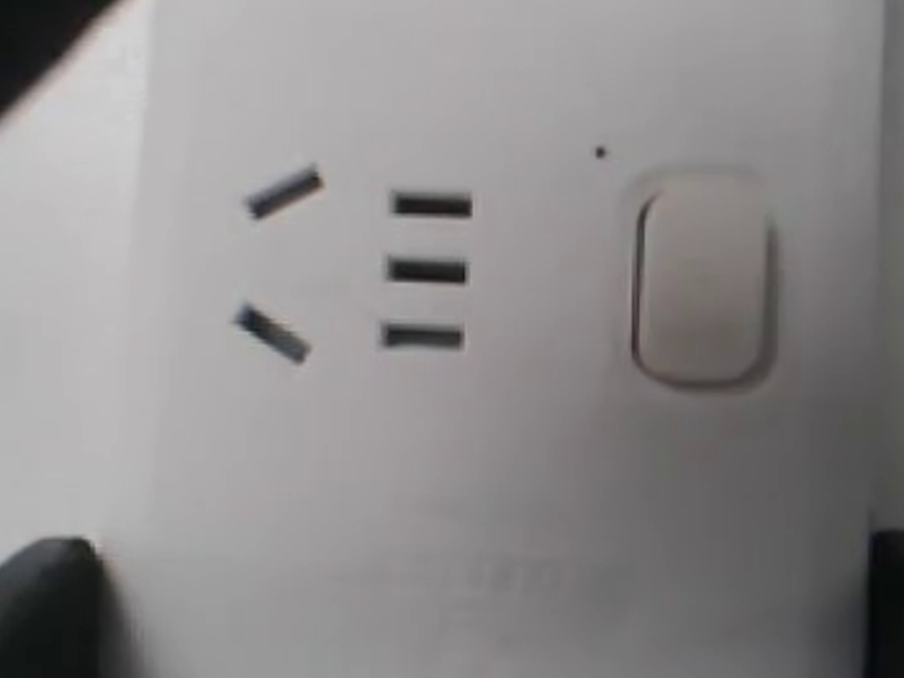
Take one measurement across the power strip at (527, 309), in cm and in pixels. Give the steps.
Physical size: about 6.7 cm
Endpoints: (137, 297), (868, 320)
Size in the image = sqrt((868 - 137)^2 + (320 - 297)^2) = 731 px
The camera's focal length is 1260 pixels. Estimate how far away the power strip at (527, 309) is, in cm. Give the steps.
Distance from the camera = focal length * physical size / size in the image = 1260 * 6.7 / 731 = 11.5 cm
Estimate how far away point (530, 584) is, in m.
0.110
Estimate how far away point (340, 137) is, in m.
0.119
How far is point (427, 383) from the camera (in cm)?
11.4
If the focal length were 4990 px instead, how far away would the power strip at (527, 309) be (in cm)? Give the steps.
Distance from the camera = focal length * physical size / size in the image = 4990 * 6.7 / 731 = 45.7 cm
